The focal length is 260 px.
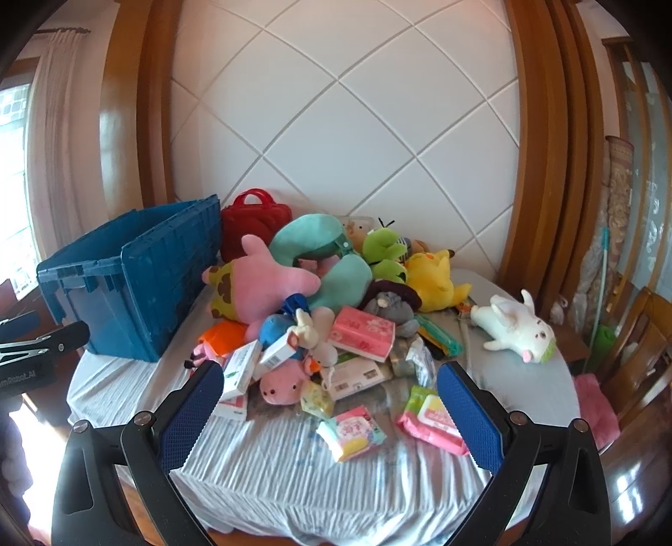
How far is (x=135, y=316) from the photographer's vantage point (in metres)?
0.434

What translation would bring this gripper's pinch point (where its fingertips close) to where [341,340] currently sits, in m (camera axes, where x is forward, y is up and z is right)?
(0.342, -0.061, 0.017)

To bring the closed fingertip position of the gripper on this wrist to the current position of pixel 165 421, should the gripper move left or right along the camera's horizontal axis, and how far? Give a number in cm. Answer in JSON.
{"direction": "left", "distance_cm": 5.5}

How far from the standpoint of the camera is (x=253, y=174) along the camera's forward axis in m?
0.945

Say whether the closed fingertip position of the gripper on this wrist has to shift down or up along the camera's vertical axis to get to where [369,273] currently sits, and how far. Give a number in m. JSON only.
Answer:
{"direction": "up", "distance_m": 0.068}

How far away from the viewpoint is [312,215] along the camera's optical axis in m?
0.632

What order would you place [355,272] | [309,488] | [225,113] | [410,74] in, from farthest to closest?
1. [225,113]
2. [410,74]
3. [355,272]
4. [309,488]

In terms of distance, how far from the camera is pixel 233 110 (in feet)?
2.666

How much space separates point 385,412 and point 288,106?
102.7cm

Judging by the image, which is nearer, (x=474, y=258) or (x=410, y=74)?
(x=410, y=74)

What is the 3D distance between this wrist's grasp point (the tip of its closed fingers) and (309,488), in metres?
0.330

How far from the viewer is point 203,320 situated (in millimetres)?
677

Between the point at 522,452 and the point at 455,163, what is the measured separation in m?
1.048

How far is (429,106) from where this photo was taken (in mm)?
746

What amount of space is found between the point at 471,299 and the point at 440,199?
42.5 centimetres

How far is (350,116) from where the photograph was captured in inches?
31.84

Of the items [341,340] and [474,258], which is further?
[474,258]

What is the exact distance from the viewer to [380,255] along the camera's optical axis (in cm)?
72.1

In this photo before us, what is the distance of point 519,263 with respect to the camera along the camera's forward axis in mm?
882

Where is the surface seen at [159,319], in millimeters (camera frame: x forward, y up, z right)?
(471, -70, -375)

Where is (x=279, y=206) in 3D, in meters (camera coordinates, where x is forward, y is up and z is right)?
(0.903, 0.299, -0.190)

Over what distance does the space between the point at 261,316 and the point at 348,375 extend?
216mm

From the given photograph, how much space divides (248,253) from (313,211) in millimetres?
511

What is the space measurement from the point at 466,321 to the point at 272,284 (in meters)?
0.538

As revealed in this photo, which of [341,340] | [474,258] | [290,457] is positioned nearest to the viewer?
[290,457]

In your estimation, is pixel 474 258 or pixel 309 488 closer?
pixel 309 488

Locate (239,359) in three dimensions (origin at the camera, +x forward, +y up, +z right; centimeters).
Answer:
(42.7, -12.6, -16.3)
